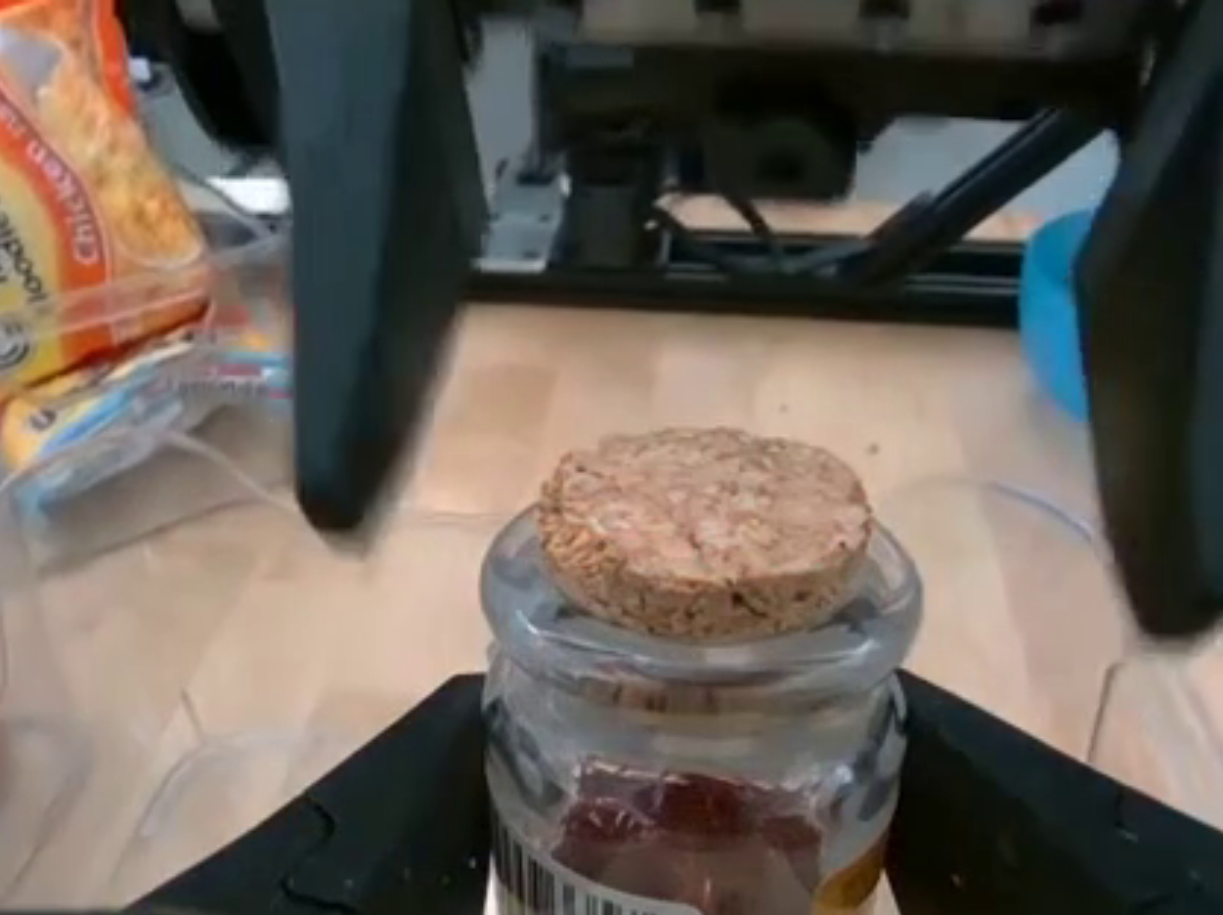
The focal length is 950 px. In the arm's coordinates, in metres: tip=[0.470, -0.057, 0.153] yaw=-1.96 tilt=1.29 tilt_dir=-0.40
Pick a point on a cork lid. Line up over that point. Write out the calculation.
Cork lid: at (705, 529)
Going straight down, the gripper lands at: (670, 702)
Offset right in the image: about -0.001 m
Offset up in the image: about -0.016 m (measured in the arm's xy plane; from this camera angle, the point appears above the landing spot)
Image right, in the arm's axes = (cos(yaw), sin(yaw)) = (cos(-1.96), sin(-1.96)) = (-0.379, -0.925)
Image up, in the arm's axes = (-sin(yaw), cos(yaw)) = (0.925, -0.379)
Move = offset right * image right + offset up * image up = -0.001 * (-0.379, -0.925) + (-0.016) * (0.925, -0.379) = (-0.014, 0.007) m
Target = tip + move = (0.470, -0.057) + (-0.014, 0.007) = (0.456, -0.050) m
Length of the move = sqrt((-0.014)^2 + 0.007^2) = 0.016 m
Lined up to begin with (within 0.02 m)? 0.016 < 0.02, so yes
